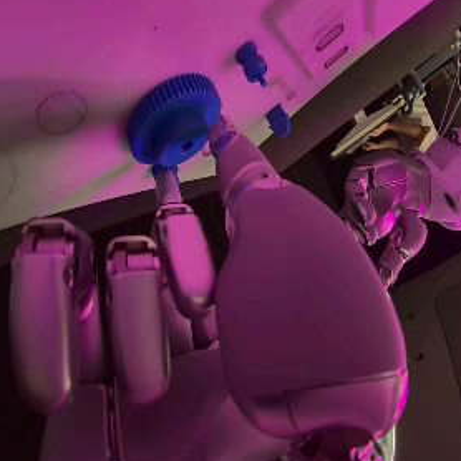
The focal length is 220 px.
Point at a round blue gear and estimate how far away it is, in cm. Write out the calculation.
Pixel: (168, 125)
Opposite edges: (137, 158), (212, 83)
Span in pixels = √((212 − 137)² + (158 − 83)²) = 106 px
Physical span ≈ 5.7 cm
Distance from the camera = focal length × physical span ÷ span in pixels = 220 × 5.7 ÷ 106 = 11.8 cm
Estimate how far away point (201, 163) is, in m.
0.242
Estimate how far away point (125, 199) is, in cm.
20.8
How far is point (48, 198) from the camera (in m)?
0.120
